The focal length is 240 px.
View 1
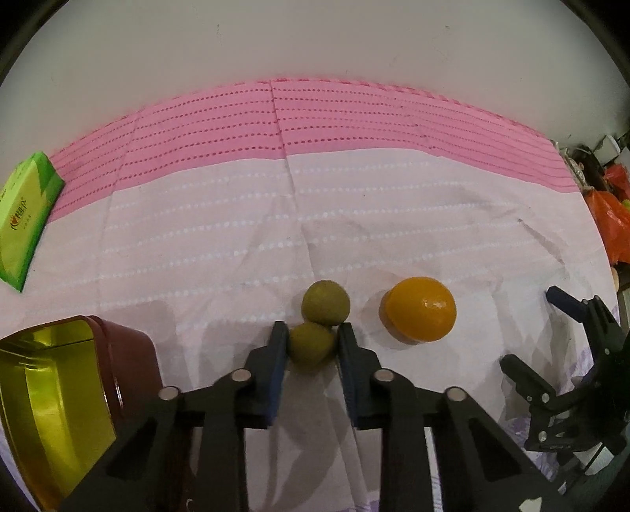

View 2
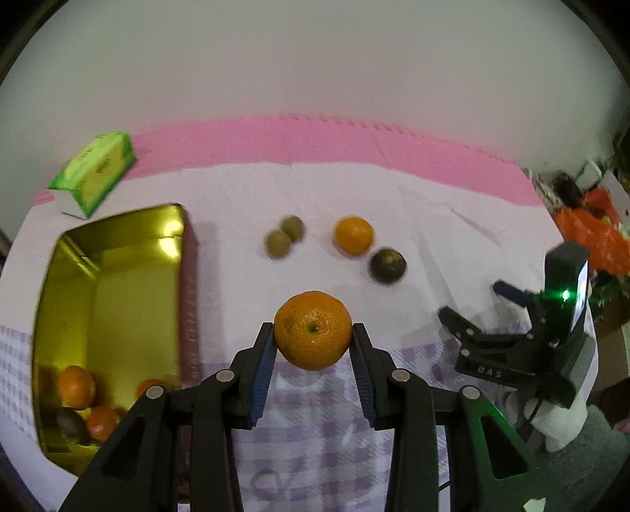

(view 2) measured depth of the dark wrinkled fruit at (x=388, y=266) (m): 0.211
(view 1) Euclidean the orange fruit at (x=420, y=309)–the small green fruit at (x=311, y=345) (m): 0.054
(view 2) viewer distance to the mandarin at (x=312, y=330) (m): 0.103
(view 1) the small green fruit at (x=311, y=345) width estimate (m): 0.021
